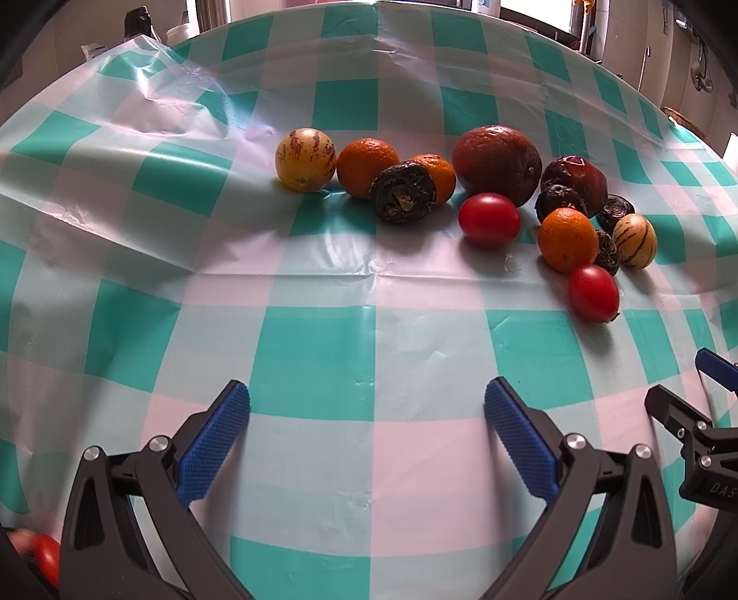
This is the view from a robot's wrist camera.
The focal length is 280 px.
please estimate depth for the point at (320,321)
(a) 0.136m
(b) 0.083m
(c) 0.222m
a
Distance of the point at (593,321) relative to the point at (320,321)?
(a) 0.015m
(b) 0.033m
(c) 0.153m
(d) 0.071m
c
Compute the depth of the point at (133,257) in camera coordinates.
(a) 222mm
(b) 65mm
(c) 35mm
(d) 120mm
d
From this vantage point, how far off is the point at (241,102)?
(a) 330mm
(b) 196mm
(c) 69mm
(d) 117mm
b
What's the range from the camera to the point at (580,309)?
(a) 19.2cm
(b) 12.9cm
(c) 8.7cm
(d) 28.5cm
b
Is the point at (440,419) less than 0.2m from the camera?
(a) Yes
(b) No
a
